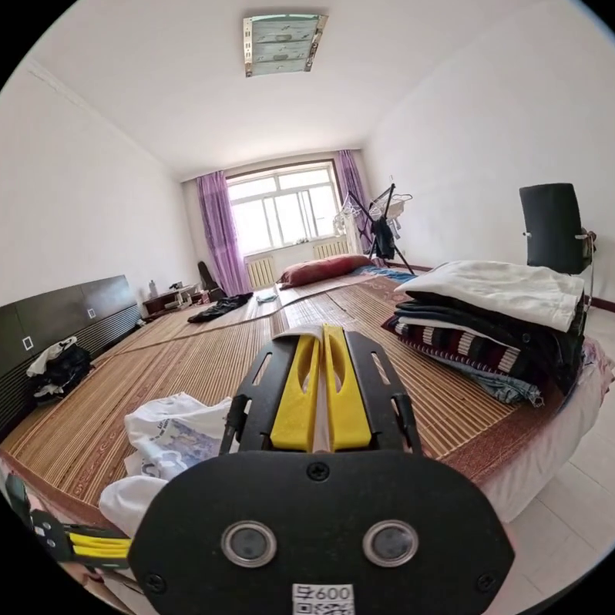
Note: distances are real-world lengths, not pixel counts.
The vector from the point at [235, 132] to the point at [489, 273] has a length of 4.33 m.
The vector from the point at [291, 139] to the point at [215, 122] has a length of 1.70 m.
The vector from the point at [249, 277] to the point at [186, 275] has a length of 1.44 m.
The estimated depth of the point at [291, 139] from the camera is 3.66 m.
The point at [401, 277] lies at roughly 1.22 m from the camera.
